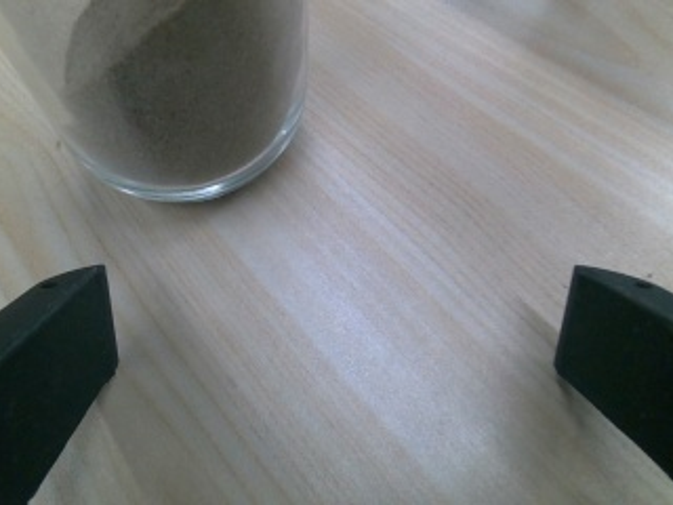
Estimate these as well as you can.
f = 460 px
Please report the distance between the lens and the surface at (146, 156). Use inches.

4.8 inches

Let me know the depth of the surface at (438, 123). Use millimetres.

170 millimetres

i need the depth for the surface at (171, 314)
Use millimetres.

131 millimetres

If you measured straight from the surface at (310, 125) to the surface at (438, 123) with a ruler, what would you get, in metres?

0.047 metres

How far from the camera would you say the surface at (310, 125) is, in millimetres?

166 millimetres

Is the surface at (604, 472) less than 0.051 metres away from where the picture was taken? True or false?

False

